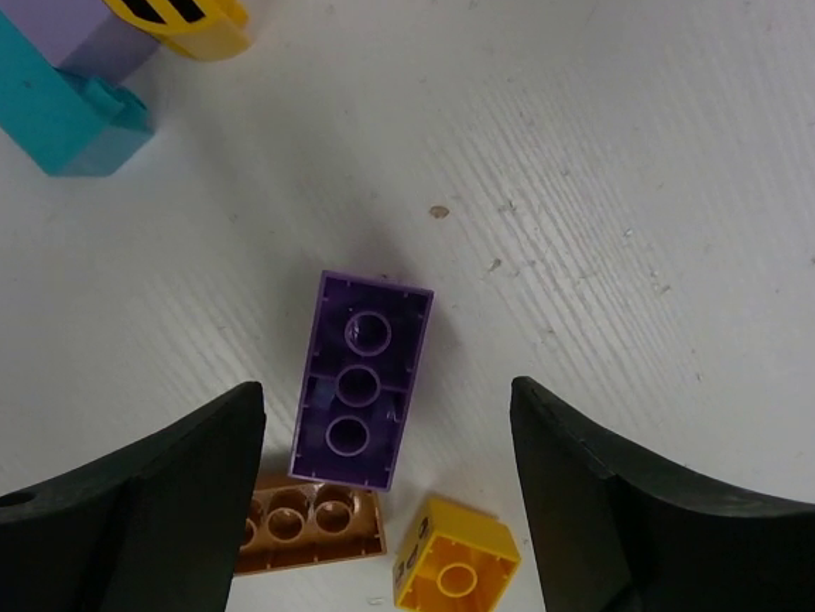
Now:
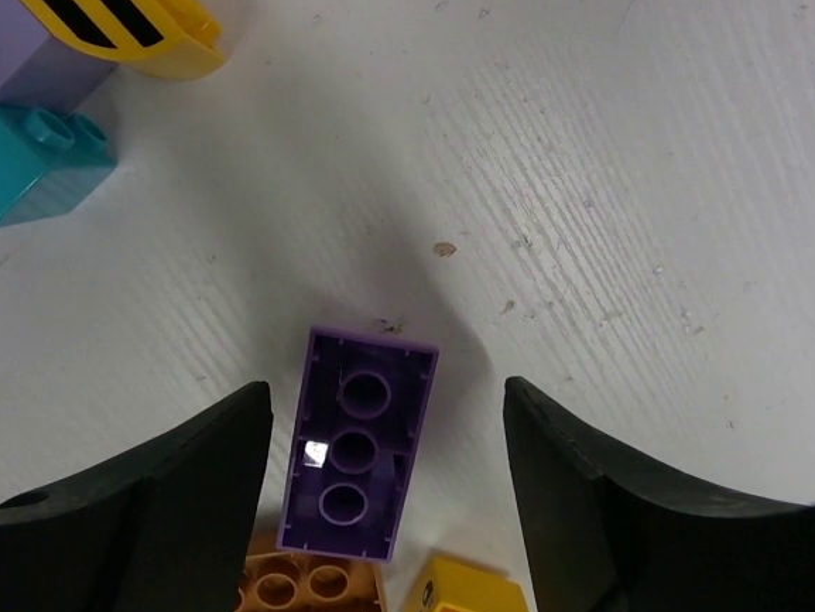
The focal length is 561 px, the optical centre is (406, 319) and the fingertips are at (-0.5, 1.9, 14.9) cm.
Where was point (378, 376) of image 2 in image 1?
[380, 316]
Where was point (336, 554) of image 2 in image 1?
[341, 483]
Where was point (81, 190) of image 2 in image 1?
[125, 151]
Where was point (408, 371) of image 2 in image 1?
[407, 315]
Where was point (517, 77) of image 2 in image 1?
[502, 60]
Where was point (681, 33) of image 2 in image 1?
[643, 25]
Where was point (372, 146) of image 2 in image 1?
[375, 119]
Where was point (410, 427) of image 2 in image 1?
[408, 364]
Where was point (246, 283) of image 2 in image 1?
[263, 240]
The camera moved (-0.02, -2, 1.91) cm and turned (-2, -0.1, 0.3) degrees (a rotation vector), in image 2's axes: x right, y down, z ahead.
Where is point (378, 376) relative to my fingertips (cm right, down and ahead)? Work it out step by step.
Match in image 1: (380, 316)
Lens distortion: small
Corrected for the turn = (380, 316) rotated by (2, 0.1, -0.3) degrees = (381, 297)
Shift in y = 297 - 376 = -79 px
Pixels from centre = 297 - 319 = -22 px
Depth = (focal length * move down - pixels from centre * move ahead) / shift = (561 * (-2) - (-22) * 1.91) / (-79) = (-1122 - (-42.02)) / (-79) = -1079.98 / (-79) = 13.7 cm
Right of the camera = (x - centre x) * depth / focal length = (378 - 406) * 13.7 / 561 = -0.7 cm
Down from the camera = (y - centre y) * depth / focal length = (376 - 319) * 13.7 / 561 = 1.4 cm
Offset = (right, down, depth) - fingertips = (-0.7, 1.4, 13.7) - (-0.5, 1.9, 14.9) = (-0.2, -0.5, -1.2) cm
Is that point where the fingertips would close? maybe
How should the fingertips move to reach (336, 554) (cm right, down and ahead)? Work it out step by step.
Match in image 1: (341, 483)
Lens distortion: small
Corrected for the turn = (341, 483) rotated by (2, 0.1, -0.3) degrees = (343, 462)
Shift in y = 462 - 554 = -92 px
Pixels from centre = 462 - 319 = 143 px
Depth = (focal length * move down - pixels from centre * move ahead) / shift = (561 * (-2) - 143 * 1.91) / (-92) = (-1122 - 273.13) / (-92) = -1395.13 / (-92) = 15.2 cm
Right of the camera = (x - centre x) * depth / focal length = (336 - 406) * 15.2 / 561 = -1.9 cm
Down from the camera = (y - centre y) * depth / focal length = (554 - 319) * 15.2 / 561 = 6.4 cm
Offset = (right, down, depth) - fingertips = (-1.9, 6.4, 15.2) - (-0.5, 1.9, 14.9) = (-1.4, 4.5, 0.3) cm
Is that point where the fingertips would close? no
